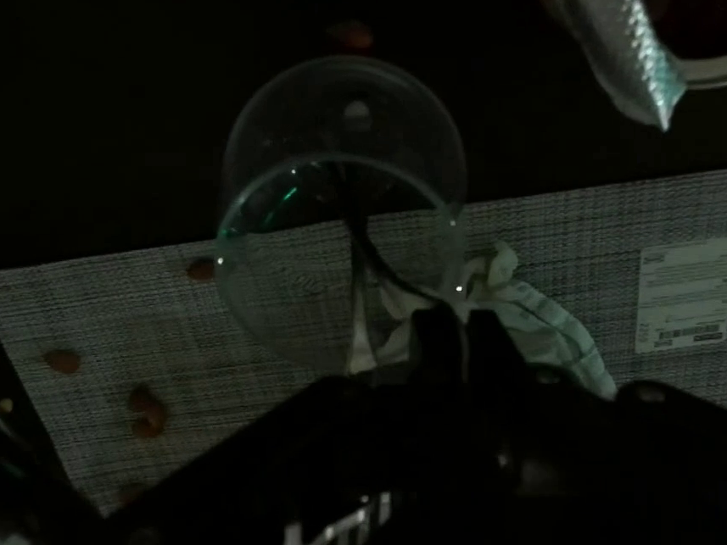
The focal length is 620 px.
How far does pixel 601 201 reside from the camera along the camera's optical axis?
0.925 ft

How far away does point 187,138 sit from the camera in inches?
10.52

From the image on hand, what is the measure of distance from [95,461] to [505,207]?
0.895 ft

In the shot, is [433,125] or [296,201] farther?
[296,201]

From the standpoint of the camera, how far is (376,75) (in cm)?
23.4

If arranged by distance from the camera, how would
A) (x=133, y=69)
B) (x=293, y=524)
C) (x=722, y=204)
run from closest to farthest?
(x=293, y=524) < (x=133, y=69) < (x=722, y=204)

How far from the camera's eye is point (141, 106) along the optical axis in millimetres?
260

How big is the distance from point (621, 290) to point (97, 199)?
250mm

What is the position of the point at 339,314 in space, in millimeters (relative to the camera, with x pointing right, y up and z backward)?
(-12, -21, -305)

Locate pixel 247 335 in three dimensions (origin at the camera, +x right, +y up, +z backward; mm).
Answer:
(-60, -32, -317)

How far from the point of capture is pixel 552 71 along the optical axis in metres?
0.254

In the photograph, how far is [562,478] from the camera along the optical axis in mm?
103

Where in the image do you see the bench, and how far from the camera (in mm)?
[89, 146], 269 mm

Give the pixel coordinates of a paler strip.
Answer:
[360,348]

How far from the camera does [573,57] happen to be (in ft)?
0.827

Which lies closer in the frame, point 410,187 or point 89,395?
point 410,187

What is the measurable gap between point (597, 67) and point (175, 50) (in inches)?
6.27

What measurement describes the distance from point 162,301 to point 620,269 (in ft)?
0.729

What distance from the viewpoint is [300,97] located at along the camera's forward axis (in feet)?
0.759
